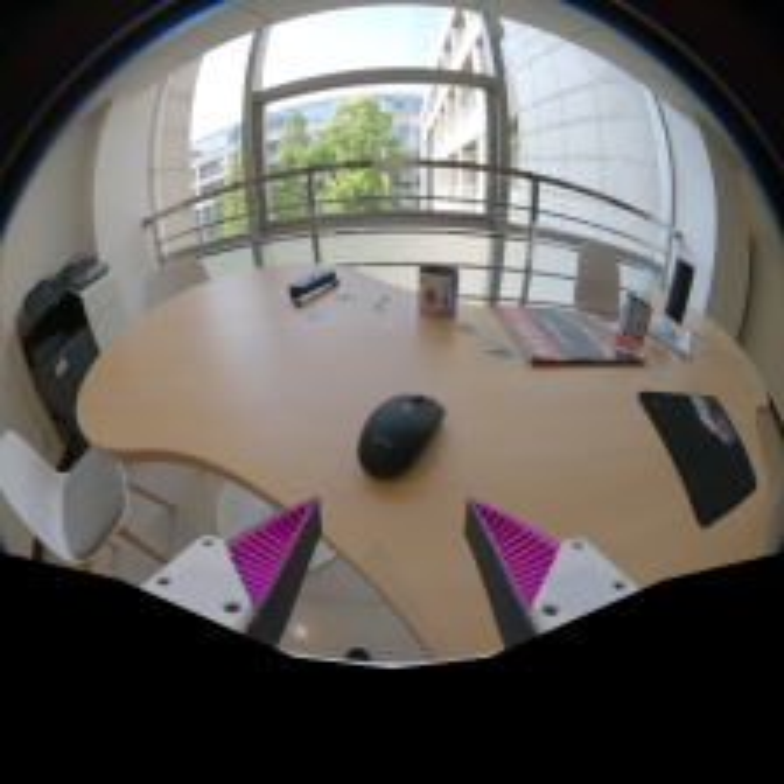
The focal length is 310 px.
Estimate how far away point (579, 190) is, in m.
1.27
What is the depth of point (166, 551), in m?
0.82
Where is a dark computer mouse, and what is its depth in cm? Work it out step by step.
Position in the image: (397, 435)
Edges: (370, 416), (423, 450)
Span in the image = sqrt((423 - 370)**2 + (450 - 416)**2) = 63 px
Real span ~ 5.9 cm
Distance = focal length * real span / span in the image = 310 * 5.9 / 63 = 29.0 cm
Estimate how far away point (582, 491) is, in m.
0.24
